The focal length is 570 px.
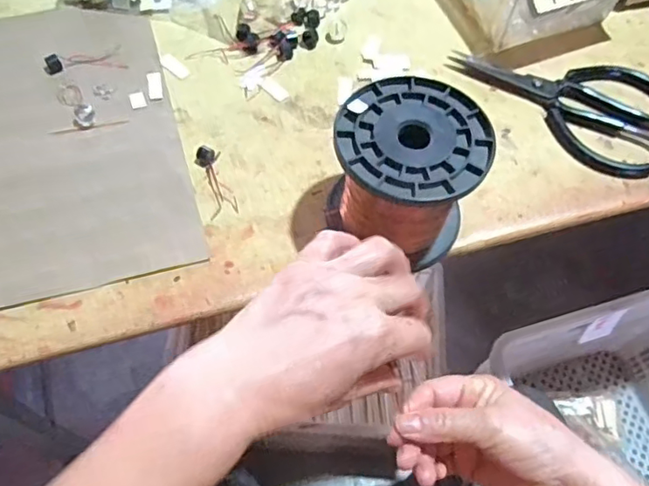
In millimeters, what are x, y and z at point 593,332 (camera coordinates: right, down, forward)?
(431, 148, 908)

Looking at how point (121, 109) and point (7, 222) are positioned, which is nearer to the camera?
point (7, 222)

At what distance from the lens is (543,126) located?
479 millimetres

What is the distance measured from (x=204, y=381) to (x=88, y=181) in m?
0.231

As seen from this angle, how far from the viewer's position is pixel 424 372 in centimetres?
94.6

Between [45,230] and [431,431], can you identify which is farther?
[45,230]

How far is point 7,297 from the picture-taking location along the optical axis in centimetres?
37.9

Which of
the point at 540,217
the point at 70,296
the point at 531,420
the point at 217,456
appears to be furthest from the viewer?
the point at 540,217

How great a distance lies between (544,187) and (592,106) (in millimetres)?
95

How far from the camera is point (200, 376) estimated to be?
0.268m

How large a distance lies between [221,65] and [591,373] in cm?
99.2

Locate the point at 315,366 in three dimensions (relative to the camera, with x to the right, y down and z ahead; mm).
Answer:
(-4, 62, 276)

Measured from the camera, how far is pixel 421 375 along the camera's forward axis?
0.944m

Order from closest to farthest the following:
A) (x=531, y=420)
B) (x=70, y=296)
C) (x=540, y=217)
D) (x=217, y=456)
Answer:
1. (x=217, y=456)
2. (x=531, y=420)
3. (x=70, y=296)
4. (x=540, y=217)

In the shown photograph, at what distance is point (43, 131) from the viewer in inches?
17.71

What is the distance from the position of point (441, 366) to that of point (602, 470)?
1.992ft

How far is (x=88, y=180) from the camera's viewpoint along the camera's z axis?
1.414 ft

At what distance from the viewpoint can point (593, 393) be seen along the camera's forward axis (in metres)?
1.125

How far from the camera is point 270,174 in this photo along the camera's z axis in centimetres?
44.2

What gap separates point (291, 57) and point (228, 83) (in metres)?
0.060

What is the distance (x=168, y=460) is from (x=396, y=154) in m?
0.212

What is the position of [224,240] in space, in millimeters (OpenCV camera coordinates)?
(-71, 0, 409)

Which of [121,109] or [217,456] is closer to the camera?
[217,456]
